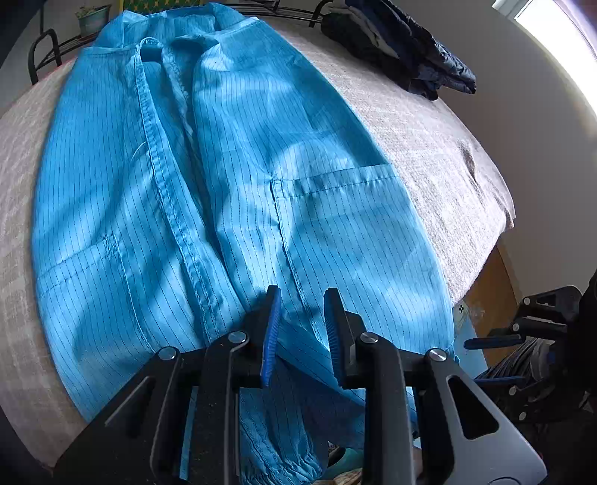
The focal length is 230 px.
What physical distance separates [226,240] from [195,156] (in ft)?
0.232

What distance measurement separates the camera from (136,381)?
0.050 meters

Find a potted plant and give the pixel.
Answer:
(91,16)

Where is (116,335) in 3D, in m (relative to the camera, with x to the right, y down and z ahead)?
(-0.097, 0.052, 0.085)

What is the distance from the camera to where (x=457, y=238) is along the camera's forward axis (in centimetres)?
21.6

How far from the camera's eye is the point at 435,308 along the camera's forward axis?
0.491 ft

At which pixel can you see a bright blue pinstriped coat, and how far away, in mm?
[209, 179], 134 mm

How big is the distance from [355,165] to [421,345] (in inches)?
5.94

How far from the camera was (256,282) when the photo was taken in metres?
0.119

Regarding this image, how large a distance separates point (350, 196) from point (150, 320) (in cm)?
15.2

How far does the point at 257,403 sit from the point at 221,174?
13.4cm

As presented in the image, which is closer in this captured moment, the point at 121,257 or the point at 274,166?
the point at 121,257

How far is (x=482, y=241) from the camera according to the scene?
9.40 inches

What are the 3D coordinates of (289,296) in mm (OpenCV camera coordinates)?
(-6, 34, 128)

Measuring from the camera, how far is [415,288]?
5.98 inches

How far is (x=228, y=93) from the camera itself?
16.9cm

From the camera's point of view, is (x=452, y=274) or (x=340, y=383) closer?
(x=340, y=383)

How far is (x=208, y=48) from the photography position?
0.169 metres

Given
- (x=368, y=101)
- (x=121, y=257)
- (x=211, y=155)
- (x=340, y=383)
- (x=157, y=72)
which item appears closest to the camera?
(x=340, y=383)

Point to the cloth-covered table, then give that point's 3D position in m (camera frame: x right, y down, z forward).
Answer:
[428, 149], at (0.186, -0.126, 0.275)

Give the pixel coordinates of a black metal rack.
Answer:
(44, 52)
